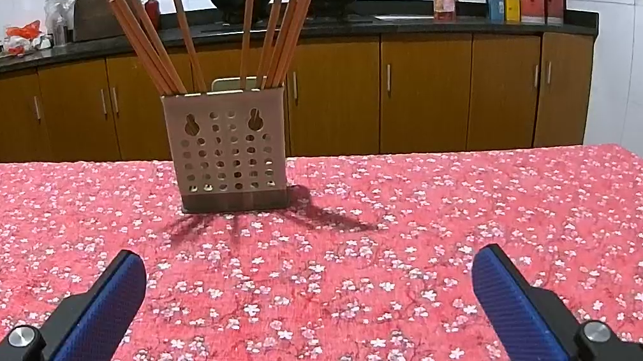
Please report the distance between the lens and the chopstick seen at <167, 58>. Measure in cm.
36.6 cm
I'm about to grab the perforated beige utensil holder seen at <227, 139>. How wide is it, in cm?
12.6 cm
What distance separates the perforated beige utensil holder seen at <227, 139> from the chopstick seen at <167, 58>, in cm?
10.8 cm
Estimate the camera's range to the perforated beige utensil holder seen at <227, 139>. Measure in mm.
418 mm
